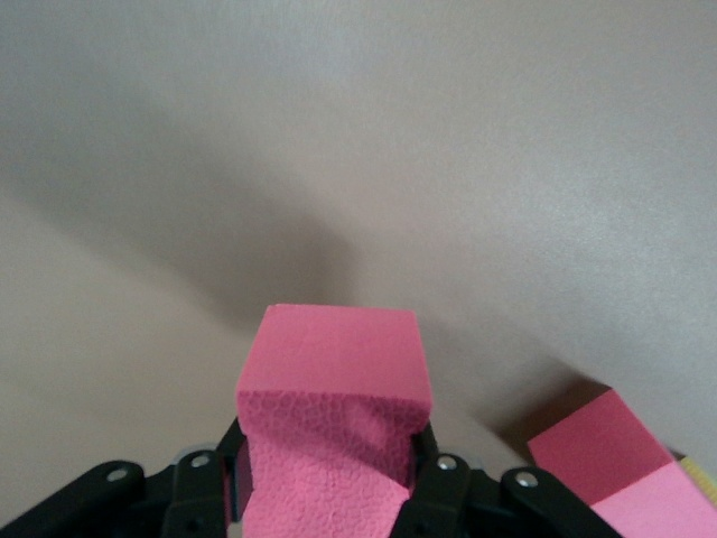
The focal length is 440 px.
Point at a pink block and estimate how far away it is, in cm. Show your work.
Position in the image: (334, 387)
Endpoints: (240, 421), (426, 421)
Size in pixels = 426 − 240 = 186 px
True size ≈ 5.4 cm
Distance from the camera = focal length × true size / size in pixels = 440 × 5.4 / 186 = 12.8 cm
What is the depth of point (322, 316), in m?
0.161
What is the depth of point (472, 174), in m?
0.217
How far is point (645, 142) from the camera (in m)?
0.206
